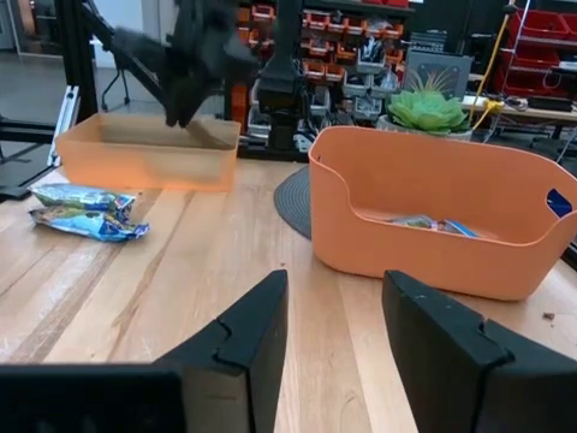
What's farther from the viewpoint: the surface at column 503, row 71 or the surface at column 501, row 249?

surface at column 503, row 71

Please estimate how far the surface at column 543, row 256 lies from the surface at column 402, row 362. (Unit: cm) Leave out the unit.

33.1

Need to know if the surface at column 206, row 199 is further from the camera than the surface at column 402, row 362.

Yes.

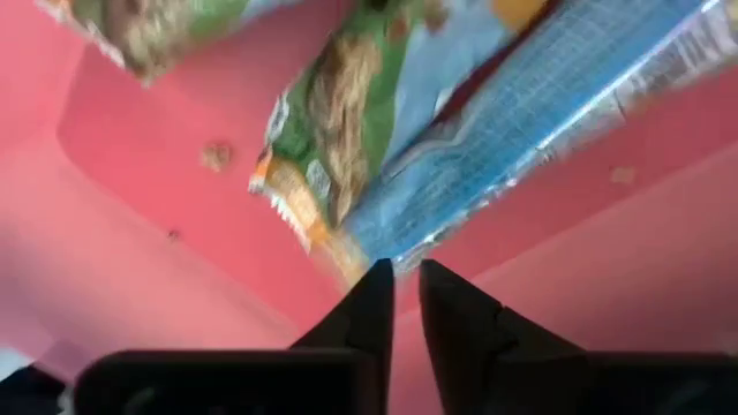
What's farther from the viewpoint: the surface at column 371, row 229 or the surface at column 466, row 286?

surface at column 371, row 229

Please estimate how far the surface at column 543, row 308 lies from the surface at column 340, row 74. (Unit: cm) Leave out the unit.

12.7

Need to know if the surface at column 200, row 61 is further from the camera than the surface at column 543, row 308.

No.

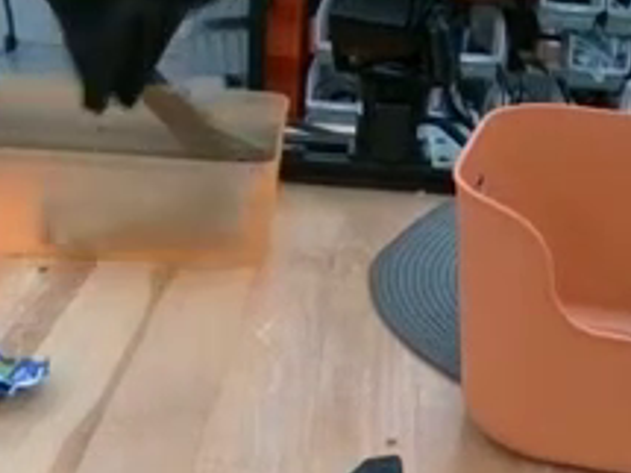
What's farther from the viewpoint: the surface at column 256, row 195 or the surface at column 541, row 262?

surface at column 256, row 195

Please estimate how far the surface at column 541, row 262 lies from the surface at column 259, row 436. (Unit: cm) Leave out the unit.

14.9

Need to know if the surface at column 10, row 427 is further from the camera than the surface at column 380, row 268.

No.

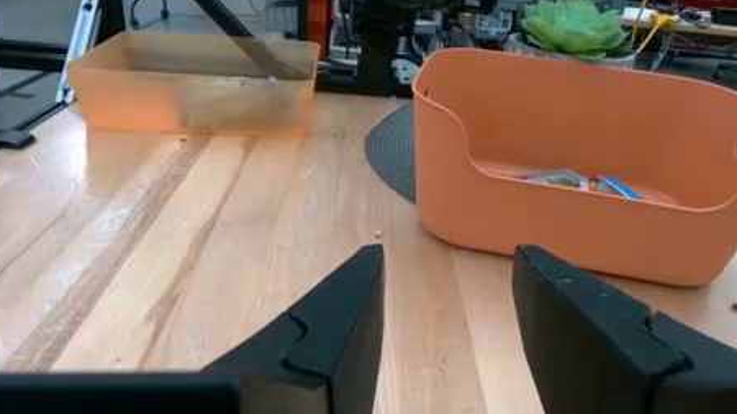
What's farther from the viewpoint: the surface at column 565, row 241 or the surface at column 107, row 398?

surface at column 565, row 241

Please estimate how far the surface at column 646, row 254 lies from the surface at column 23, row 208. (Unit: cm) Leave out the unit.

46.9

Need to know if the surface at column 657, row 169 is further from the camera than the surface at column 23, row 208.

Yes.

